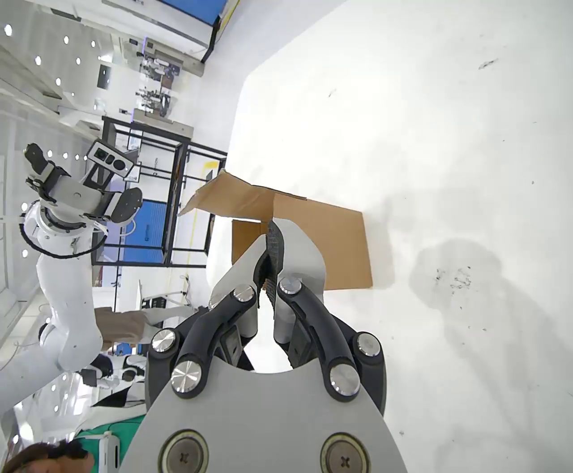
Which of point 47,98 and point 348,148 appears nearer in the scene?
point 348,148

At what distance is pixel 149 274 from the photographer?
297.0 centimetres

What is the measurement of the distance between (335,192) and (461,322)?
0.572 ft

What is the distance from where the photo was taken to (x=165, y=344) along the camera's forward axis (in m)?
0.066

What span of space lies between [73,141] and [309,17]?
204.97 inches

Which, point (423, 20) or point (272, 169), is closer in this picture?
point (423, 20)

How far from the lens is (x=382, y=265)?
0.202 meters

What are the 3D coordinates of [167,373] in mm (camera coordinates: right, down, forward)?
(-30, 40, 61)

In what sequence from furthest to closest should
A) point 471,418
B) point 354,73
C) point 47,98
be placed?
point 47,98, point 354,73, point 471,418

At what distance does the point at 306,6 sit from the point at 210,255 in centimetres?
197.7

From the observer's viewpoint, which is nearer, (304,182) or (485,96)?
(485,96)

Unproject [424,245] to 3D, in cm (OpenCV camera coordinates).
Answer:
(12.4, 1.0, 17.1)

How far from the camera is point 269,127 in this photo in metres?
0.427

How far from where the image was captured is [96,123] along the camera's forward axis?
405.8 centimetres

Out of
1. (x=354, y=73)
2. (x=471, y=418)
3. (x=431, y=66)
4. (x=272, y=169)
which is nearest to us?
(x=471, y=418)

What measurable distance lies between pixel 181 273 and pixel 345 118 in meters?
3.257

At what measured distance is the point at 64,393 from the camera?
340.4 centimetres

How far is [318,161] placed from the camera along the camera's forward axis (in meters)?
0.293

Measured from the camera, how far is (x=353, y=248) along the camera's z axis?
0.206 m

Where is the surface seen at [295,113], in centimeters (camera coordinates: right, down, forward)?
(3.6, -20.2, 35.5)

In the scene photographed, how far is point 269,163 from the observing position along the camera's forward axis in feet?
1.350

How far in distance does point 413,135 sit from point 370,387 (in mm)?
208

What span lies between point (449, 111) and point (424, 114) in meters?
0.020
